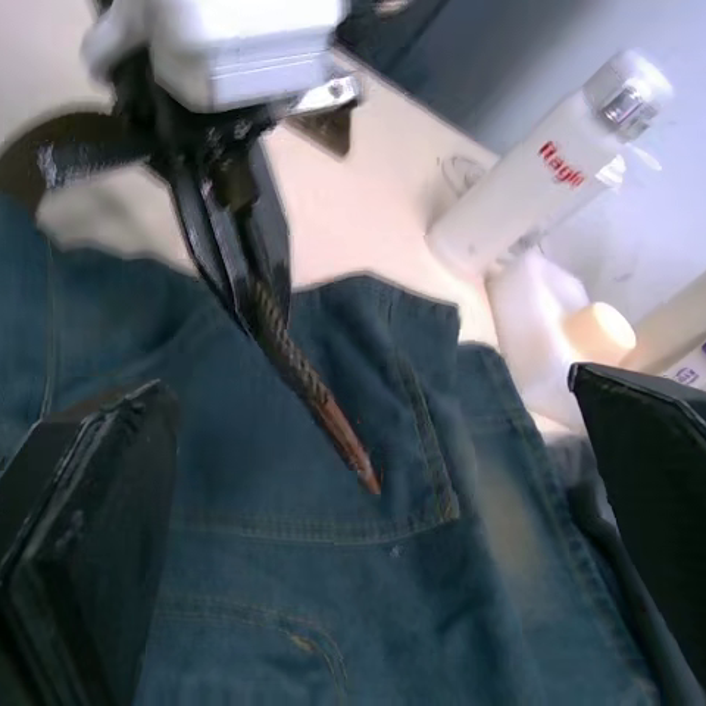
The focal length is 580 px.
| the white bottle at [534, 184] width (centimeters) | 6.6 |
| the white bottle at [534, 184] distance from viewpoint (centimeters) | 45.8 |
